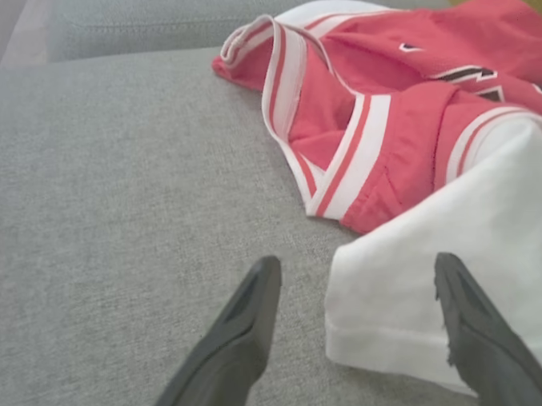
Q1. Is it the case that the point at column 21, row 346 is closer to the camera than the point at column 355, row 281?
A) Yes
B) No
A1. B) No

Q2. What's the range from the camera to the point at column 337, row 364?
A) 60 millimeters
B) 130 millimeters
C) 283 millimeters
A2. B) 130 millimeters

Q3. Is the point at column 273, row 392 more in the foreground than the point at column 319, row 247?
A) No
B) Yes
A3. B) Yes

Q4. what is distance of the point at column 166, row 321 to the camera
A) 147 millimeters
B) 96 millimeters
C) 63 millimeters
A4. A) 147 millimeters

Q5. Looking at this photo, what's the depth of the point at column 287, row 357?
A) 1305 millimeters
B) 286 millimeters
C) 611 millimeters
D) 134 millimeters
A5. D) 134 millimeters

